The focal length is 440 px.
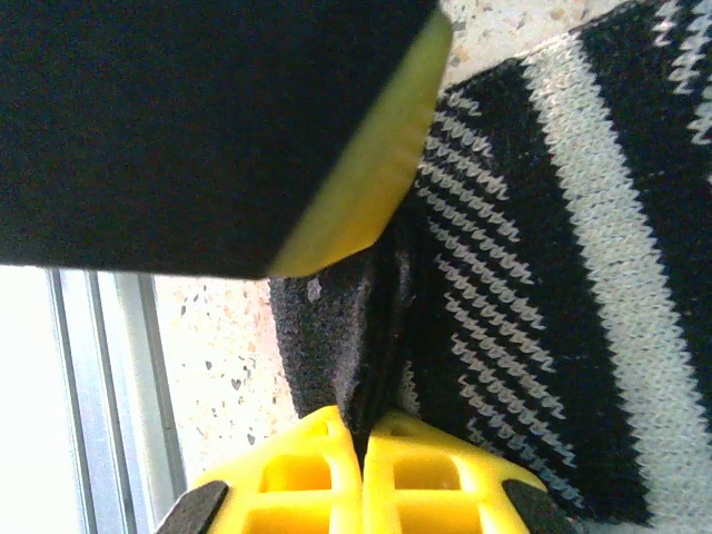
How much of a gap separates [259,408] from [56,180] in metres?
0.103

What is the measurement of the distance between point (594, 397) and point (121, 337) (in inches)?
6.12

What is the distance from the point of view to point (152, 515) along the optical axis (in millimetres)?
153

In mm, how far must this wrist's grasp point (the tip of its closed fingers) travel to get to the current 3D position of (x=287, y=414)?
34

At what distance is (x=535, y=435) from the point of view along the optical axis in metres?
0.077

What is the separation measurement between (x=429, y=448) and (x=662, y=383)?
0.038 m

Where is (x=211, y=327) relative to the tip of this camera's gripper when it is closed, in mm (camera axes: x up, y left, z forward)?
(17, 46, 42)

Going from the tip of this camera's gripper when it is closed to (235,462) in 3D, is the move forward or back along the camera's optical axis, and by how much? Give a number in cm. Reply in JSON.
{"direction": "back", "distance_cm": 2.4}

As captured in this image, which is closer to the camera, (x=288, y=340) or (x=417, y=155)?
(x=417, y=155)

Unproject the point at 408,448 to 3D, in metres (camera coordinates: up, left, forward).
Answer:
(-0.030, -0.009, 0.073)

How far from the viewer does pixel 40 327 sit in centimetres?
19.4

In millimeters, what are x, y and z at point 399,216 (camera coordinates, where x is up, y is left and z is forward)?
(10, -7, 77)

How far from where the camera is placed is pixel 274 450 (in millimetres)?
73

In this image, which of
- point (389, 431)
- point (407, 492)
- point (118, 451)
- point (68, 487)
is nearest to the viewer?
point (407, 492)

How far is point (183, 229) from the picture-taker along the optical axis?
0.132ft

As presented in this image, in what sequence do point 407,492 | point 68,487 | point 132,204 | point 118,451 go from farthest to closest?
point 68,487, point 118,451, point 407,492, point 132,204

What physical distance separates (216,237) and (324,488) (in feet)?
0.166

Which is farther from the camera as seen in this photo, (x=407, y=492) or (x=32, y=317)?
(x=32, y=317)

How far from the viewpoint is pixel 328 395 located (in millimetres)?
90

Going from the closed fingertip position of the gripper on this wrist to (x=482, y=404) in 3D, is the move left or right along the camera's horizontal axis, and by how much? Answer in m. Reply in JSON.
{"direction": "right", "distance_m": 0.022}

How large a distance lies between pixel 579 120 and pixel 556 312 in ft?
0.105

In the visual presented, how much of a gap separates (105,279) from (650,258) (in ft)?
0.571

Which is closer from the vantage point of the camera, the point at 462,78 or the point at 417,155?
the point at 417,155

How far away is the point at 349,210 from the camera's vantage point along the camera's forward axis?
0.052 meters

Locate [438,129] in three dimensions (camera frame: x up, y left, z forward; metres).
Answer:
(0.027, -0.016, 0.084)

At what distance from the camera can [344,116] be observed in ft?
0.146

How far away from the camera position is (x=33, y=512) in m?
0.203
